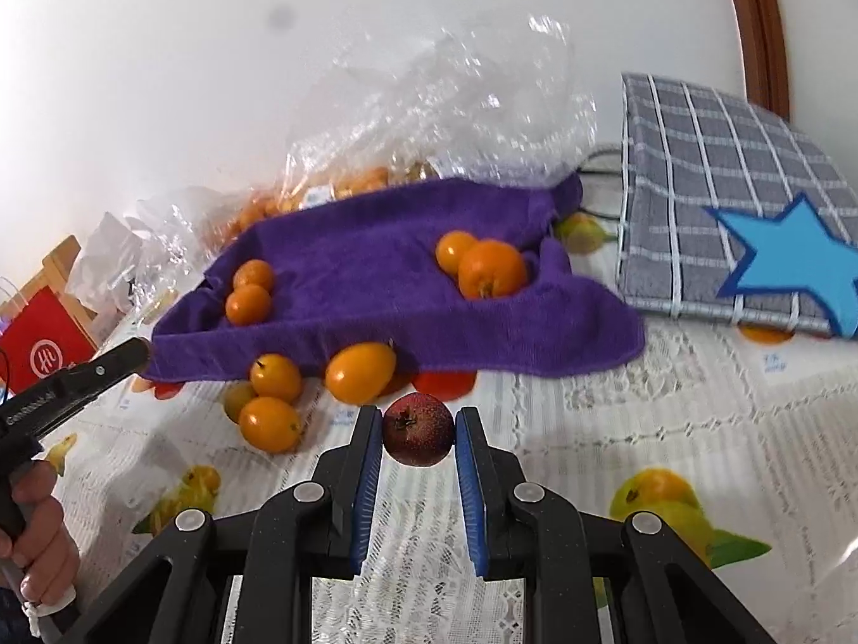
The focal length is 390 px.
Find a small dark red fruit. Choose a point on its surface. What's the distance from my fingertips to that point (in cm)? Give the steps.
Where the fingertips would meet: pixel (421, 426), depth: about 12.9 cm
Small dark red fruit: pixel (419, 431), depth: about 11.0 cm
Ahead = object depth - fingertip depth = 11.0 - 12.9 = -1.9 cm
Right of the fingertips: about -0.1 cm
Down from the fingertips: about -0.4 cm
Straight-line distance = sqrt(ahead^2 + right^2 + down^2) = sqrt((-1.9)^2 + (-0.1)^2 + (-0.4)^2) = 1.9 cm
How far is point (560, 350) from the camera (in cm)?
18.7
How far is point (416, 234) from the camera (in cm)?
35.5
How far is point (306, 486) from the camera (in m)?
0.08
